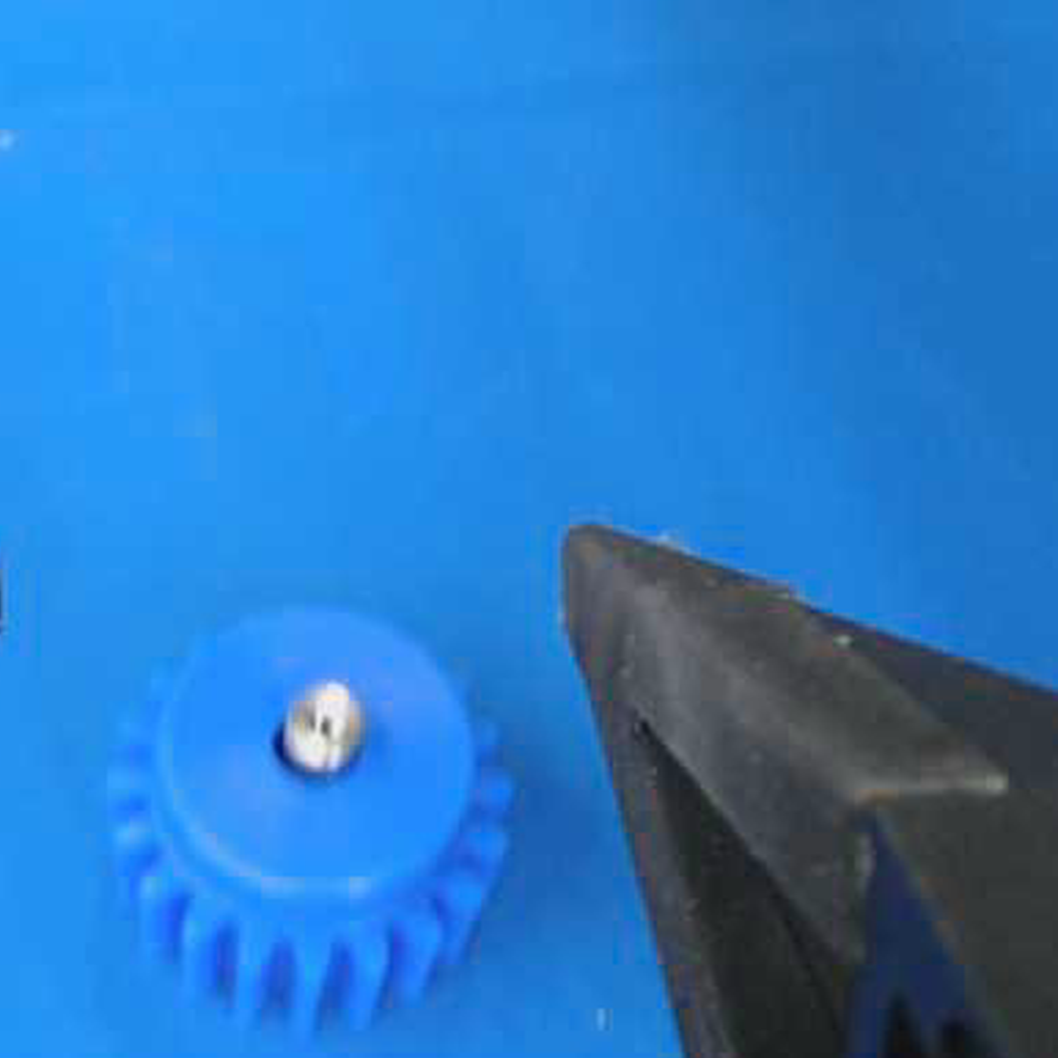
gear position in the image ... (306, 845)
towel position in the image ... Towel not found.
